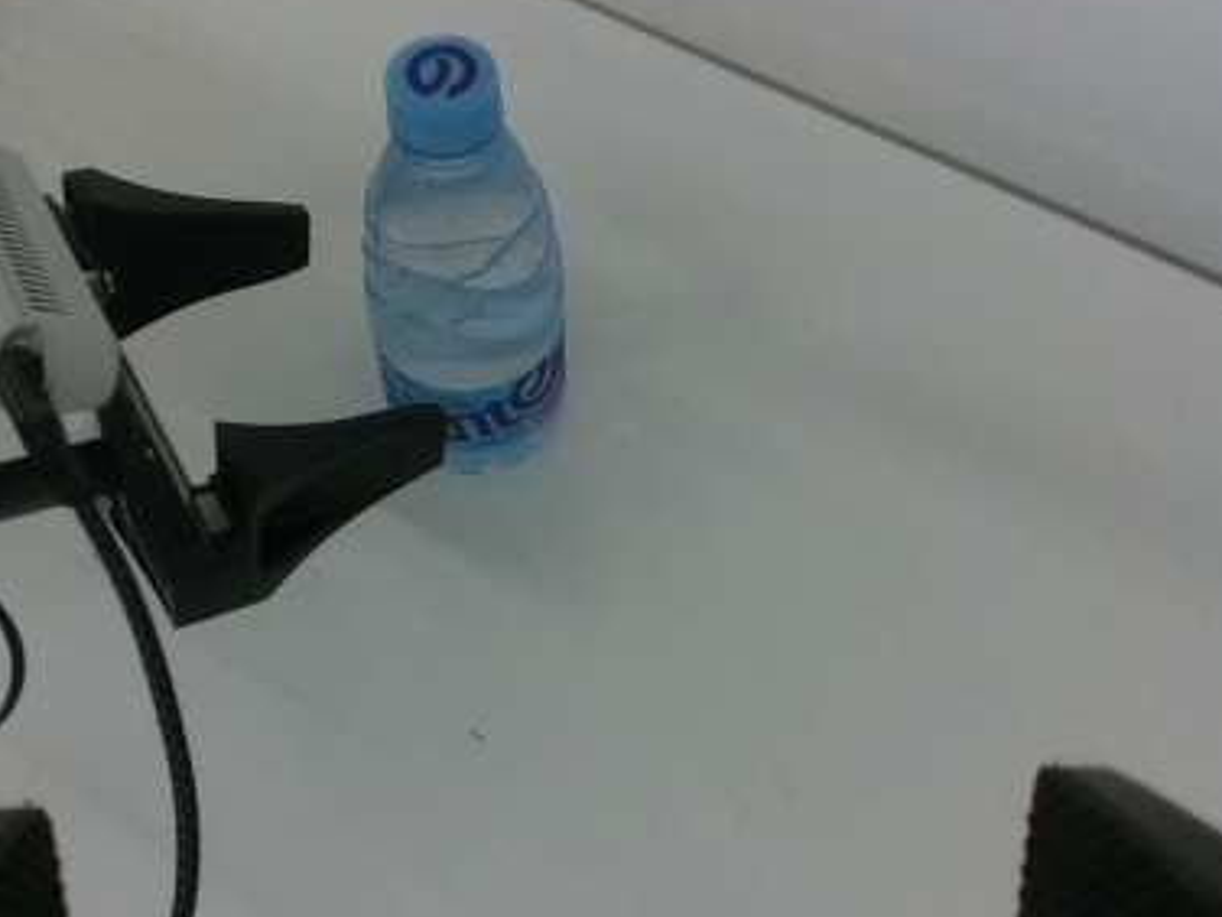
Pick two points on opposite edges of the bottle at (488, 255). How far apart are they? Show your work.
Actual size ~ 6.3 cm
Opposite edges: (365, 255), (560, 255)
Size in pixels = 560 - 365 = 195 px
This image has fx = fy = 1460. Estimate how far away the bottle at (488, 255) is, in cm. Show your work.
Depth = focal length * actual size / size in pixels = 1460 * 6.3 / 195 = 47.2 cm
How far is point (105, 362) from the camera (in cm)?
33.6
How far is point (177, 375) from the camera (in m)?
0.544
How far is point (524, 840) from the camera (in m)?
0.460
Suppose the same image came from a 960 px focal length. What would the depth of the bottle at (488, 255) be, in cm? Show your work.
Depth = focal length * actual size / size in pixels = 960 * 6.3 / 195 = 31.0 cm
